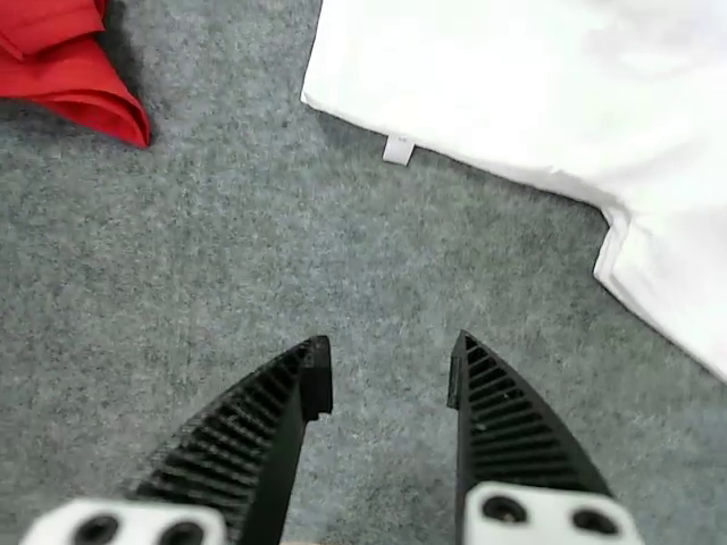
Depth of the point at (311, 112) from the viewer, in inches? 11.4
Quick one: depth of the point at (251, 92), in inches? 11.4
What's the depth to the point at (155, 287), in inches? 11.1
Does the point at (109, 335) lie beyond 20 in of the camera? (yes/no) No
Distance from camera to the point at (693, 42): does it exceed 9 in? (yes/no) Yes
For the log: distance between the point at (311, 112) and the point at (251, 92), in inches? 1.4
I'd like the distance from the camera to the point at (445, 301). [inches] 11.1
